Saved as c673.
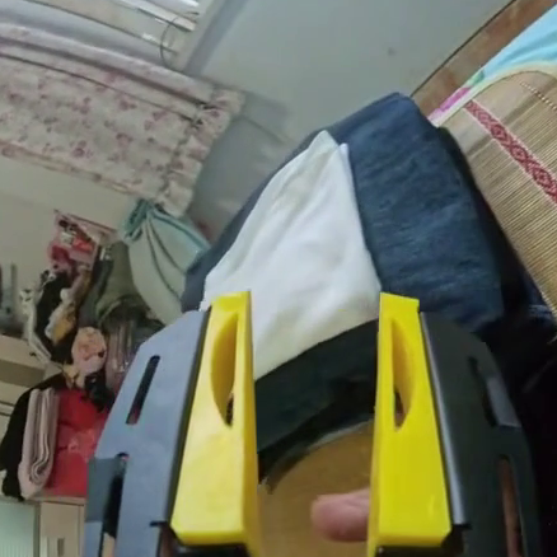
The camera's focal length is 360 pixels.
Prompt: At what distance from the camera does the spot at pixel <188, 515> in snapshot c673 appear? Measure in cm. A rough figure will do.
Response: 6 cm

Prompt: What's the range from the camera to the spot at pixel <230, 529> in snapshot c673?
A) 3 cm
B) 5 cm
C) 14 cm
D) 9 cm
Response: B

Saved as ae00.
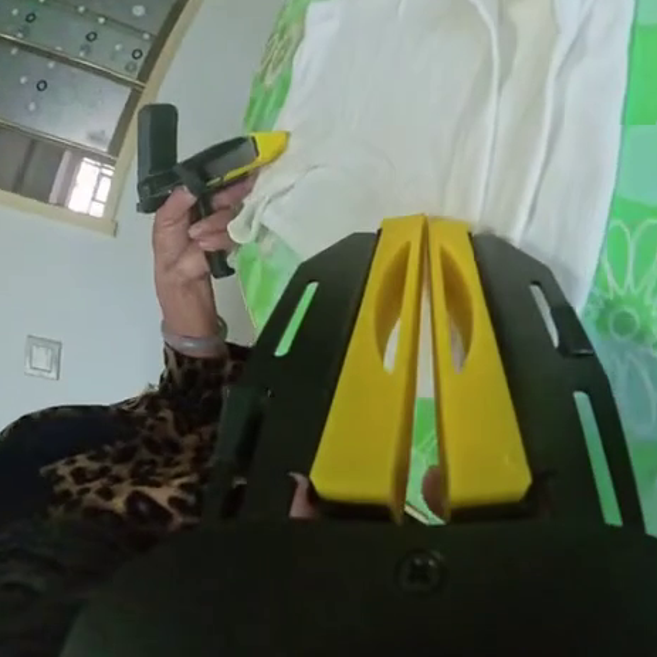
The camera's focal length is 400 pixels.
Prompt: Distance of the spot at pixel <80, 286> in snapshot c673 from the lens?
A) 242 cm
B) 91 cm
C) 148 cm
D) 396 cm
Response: C

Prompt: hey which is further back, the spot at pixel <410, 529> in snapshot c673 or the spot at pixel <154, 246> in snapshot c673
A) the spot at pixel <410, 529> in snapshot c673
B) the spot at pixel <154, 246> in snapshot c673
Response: B

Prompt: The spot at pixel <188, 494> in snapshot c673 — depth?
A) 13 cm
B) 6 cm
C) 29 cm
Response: B

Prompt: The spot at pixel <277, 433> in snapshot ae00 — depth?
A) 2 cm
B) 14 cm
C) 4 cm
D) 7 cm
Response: D

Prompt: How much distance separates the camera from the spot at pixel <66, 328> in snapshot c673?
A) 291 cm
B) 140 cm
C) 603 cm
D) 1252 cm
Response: B

